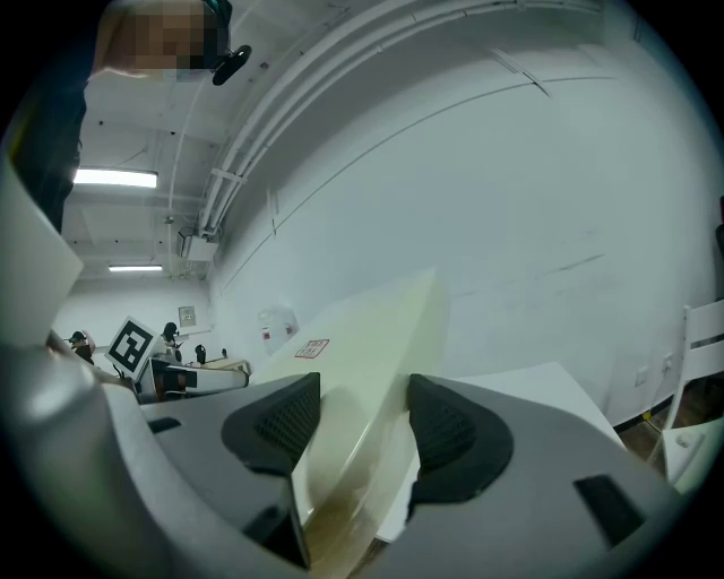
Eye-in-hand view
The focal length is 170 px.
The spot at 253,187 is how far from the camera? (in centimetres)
202.5
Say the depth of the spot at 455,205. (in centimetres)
75.9
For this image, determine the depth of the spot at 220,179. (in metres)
1.277
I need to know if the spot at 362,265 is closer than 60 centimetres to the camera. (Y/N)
N
